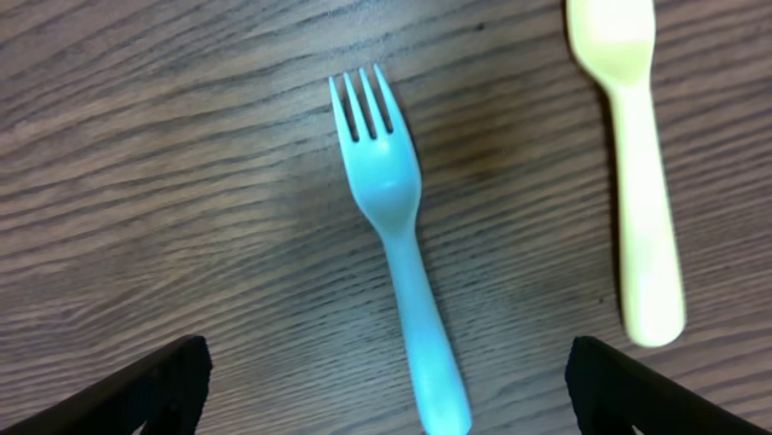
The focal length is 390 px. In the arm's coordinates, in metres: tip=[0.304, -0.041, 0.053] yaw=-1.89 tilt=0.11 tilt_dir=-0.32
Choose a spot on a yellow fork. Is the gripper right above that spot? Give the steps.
Yellow fork: pixel (639, 183)
Going straight down, the gripper lands at: (383, 256)
Error right in the image: about 0.086 m
Error up in the image: about 0.033 m
Image right, in the arm's axes = (cos(yaw), sin(yaw)) = (cos(-1.89), sin(-1.89)) = (-0.314, -0.949)
Image up, in the arm's axes = (-sin(yaw), cos(yaw)) = (0.949, -0.314)
Move = error right * image right + error up * image up = 0.086 * (-0.314, -0.949) + 0.033 * (0.949, -0.314) = (0.004, -0.092) m
Goal = tip + move = (0.304, -0.041) + (0.004, -0.092) = (0.308, -0.133) m
Distance to move = sqrt(0.004^2 + (-0.092)^2) = 0.092 m
Lined up (within 0.02 m)? 0.092 >= 0.02, so no
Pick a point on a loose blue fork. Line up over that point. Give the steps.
Loose blue fork: pixel (398, 242)
Going straight down, the gripper lands at: (383, 256)
Error right in the image: about 0.005 m
Error up in the image: about 0.011 m
Image right, in the arm's axes = (cos(yaw), sin(yaw)) = (cos(-1.89), sin(-1.89)) = (-0.314, -0.949)
Image up, in the arm's axes = (-sin(yaw), cos(yaw)) = (0.949, -0.314)
Move = error right * image right + error up * image up = 0.005 * (-0.314, -0.949) + 0.011 * (0.949, -0.314) = (0.009, -0.008) m
Goal = tip + move = (0.304, -0.041) + (0.009, -0.008) = (0.313, -0.049) m
Distance to move = sqrt(0.009^2 + (-0.008)^2) = 0.012 m
Lined up already (within 0.02 m)? 0.012 < 0.02, so yes
